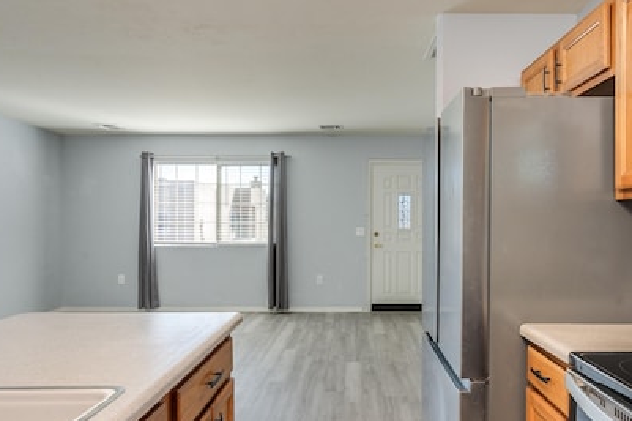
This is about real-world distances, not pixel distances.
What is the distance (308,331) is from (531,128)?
412 centimetres

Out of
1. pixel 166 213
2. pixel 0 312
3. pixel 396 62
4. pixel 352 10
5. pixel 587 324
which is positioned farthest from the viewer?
pixel 166 213

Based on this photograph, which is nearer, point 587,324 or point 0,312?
point 587,324

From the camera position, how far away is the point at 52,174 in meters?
6.68

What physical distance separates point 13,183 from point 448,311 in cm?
582

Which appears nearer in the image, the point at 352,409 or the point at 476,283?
the point at 476,283

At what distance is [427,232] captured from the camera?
2.23 meters

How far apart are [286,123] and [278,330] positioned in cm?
245

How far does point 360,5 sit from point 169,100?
2775 millimetres

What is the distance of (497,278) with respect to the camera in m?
1.61

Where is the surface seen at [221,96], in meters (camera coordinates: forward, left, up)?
(4.67, 0.89, 1.08)

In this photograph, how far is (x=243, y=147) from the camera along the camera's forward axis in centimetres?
663

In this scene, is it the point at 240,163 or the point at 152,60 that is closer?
the point at 152,60

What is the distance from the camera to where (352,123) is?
575 cm

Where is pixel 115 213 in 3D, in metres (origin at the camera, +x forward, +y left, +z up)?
(6.76, 2.73, -0.06)

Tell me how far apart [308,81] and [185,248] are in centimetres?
351

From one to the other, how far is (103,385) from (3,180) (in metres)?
5.66

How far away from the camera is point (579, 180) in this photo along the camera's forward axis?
1.60 meters

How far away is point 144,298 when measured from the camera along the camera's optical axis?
6.51 metres

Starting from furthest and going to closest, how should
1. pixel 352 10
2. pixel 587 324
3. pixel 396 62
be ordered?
pixel 396 62 → pixel 352 10 → pixel 587 324

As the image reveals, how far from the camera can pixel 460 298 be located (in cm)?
164

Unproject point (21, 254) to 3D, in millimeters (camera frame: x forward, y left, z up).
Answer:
(6055, 3566, -555)

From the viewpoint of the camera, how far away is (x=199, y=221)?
263 inches
